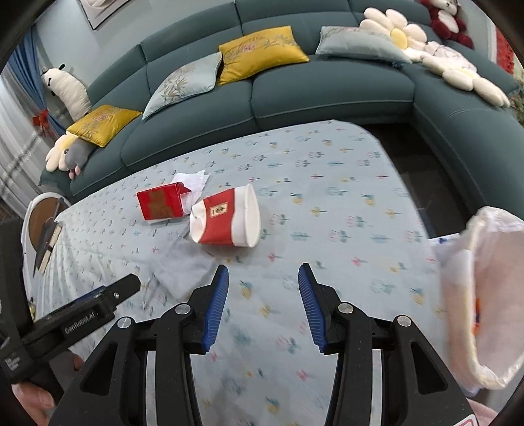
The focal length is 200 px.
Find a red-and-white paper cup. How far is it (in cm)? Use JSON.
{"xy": [226, 218], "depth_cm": 24.1}
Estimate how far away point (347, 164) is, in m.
0.28
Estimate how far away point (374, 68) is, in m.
0.57
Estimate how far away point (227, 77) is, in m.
0.76
